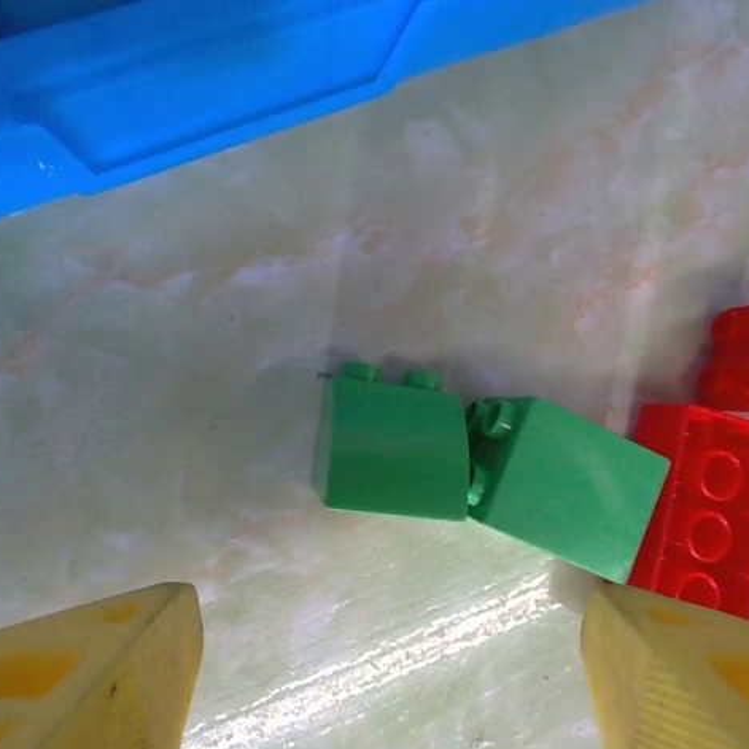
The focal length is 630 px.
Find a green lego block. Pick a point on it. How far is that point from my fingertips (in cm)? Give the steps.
Where the fingertips would meet: pixel (390, 576), depth ≈ 9.5 cm
Green lego block: pixel (562, 484), depth ≈ 14.2 cm
Ahead = object depth − fingertip depth = 14.2 − 9.5 = 4.7 cm
Right of the fingertips ≈ 4.0 cm
Down from the fingertips ≈ -0.6 cm
Straight-line distance = √(ahead² + right² + down²) = √(4.7² + 4.0² + (-0.6)²) = 6.2 cm
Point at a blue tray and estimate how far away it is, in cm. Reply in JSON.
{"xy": [18, 104], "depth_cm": 9.9}
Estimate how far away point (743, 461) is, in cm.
16.4
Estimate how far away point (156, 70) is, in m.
0.10
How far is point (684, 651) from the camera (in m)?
0.07
